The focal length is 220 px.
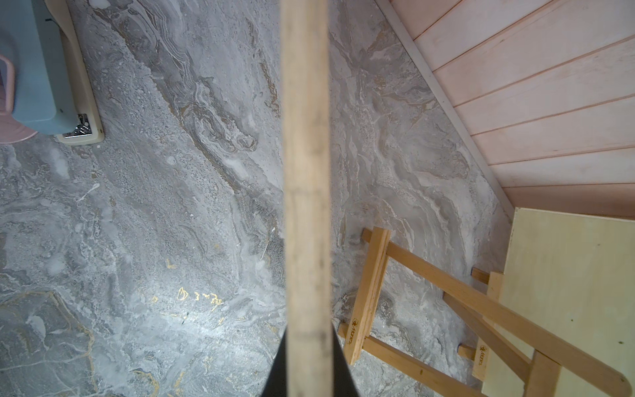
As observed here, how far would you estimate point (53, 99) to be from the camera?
215 mm

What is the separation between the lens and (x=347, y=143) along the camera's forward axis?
13.87 inches

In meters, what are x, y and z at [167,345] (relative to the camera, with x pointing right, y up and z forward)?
(-0.196, -0.180, 0.300)

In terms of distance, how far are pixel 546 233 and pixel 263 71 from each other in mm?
498

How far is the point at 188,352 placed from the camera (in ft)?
1.012

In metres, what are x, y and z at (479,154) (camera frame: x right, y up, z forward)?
(0.330, 0.090, 0.437)

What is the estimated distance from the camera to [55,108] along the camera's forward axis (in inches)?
8.47

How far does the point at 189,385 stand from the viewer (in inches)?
12.30

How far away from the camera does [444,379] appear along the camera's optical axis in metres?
0.261

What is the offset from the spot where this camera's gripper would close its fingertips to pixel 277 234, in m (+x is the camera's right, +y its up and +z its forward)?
(-0.051, 0.007, 0.237)

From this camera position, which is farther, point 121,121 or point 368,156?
point 368,156

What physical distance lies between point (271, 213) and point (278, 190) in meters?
0.035

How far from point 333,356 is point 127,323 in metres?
0.342

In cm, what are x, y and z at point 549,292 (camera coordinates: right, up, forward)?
(37.6, -13.2, 35.1)

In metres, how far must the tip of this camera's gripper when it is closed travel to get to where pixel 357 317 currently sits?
0.255

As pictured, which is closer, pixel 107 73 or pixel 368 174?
pixel 107 73

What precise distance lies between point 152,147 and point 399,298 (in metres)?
0.443

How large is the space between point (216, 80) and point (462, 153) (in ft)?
1.424

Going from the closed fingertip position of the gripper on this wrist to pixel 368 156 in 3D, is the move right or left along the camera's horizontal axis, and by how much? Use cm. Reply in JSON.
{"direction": "right", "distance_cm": 9.2}

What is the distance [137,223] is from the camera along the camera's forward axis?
0.280 m

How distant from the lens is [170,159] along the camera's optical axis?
285mm

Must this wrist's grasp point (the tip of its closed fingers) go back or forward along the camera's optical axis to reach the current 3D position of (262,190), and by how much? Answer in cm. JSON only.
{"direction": "forward", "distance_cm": 22.5}

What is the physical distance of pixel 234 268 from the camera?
318 mm

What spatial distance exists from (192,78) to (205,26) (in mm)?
65
